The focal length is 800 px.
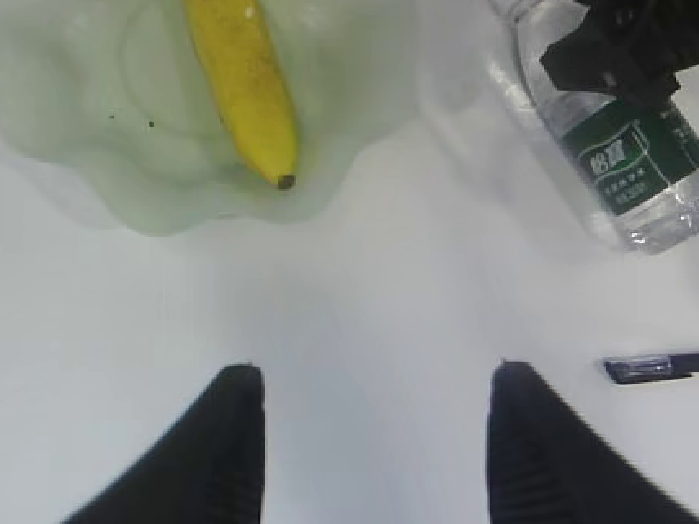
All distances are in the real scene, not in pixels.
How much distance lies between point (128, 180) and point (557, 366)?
0.812 feet

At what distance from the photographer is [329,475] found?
1.346 feet

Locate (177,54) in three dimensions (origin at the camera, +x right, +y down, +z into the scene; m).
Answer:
(-0.094, -0.113, 0.433)

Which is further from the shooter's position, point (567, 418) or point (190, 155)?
point (190, 155)

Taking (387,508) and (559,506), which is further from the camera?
(387,508)

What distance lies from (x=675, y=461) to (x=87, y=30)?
391 mm

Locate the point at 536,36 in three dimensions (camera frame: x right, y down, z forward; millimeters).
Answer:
(106, -128, 447)

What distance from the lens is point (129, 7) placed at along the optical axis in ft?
1.416

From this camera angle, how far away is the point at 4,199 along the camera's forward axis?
40.9 centimetres

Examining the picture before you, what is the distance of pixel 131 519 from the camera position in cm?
8.1

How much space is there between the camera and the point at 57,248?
0.409m

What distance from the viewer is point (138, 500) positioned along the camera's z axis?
84 mm

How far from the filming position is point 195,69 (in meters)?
0.433

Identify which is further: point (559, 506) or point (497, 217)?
point (497, 217)

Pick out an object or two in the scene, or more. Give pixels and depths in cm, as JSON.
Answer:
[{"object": "bottle", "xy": [626, 147], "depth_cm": 41.7}, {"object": "plate", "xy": [53, 74], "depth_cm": 39.9}, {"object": "banana", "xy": [226, 8], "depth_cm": 40.9}]

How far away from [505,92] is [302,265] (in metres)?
0.161

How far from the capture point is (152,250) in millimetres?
416

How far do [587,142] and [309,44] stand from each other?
163mm
